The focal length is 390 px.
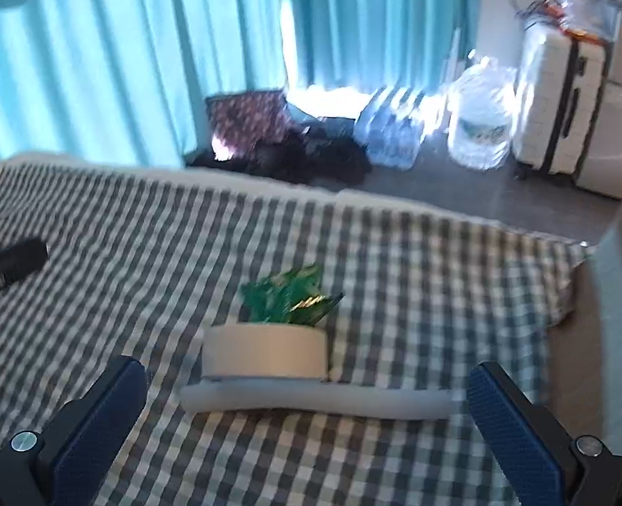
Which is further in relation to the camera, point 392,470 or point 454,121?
point 454,121

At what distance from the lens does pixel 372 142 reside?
4.883 feet

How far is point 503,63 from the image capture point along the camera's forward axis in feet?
4.861

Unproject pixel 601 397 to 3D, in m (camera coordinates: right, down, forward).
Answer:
(0.144, 0.072, 0.142)

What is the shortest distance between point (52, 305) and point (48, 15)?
2.539 ft

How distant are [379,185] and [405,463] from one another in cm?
129.9

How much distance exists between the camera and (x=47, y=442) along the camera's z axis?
0.191 ft

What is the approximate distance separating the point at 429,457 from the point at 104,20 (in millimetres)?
1113

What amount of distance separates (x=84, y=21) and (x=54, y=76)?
16.4cm

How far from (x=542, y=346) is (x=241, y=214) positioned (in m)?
0.296

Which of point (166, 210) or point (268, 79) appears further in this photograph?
point (268, 79)

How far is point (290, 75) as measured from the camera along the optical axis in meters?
1.940

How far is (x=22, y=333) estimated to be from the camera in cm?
29.8

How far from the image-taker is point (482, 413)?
0.308 ft

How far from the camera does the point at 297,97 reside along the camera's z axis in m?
1.951

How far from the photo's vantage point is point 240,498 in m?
0.210

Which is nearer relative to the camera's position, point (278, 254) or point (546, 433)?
point (546, 433)

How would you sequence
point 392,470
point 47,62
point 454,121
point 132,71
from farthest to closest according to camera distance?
point 454,121, point 132,71, point 47,62, point 392,470

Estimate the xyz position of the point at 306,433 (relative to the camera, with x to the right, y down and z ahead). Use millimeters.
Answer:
(-3, 121, 240)

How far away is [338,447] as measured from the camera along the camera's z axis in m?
0.231

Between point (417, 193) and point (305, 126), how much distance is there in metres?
0.607

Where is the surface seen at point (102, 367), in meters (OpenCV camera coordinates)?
(-0.170, 0.094, 0.272)

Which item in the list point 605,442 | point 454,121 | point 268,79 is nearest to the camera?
point 605,442
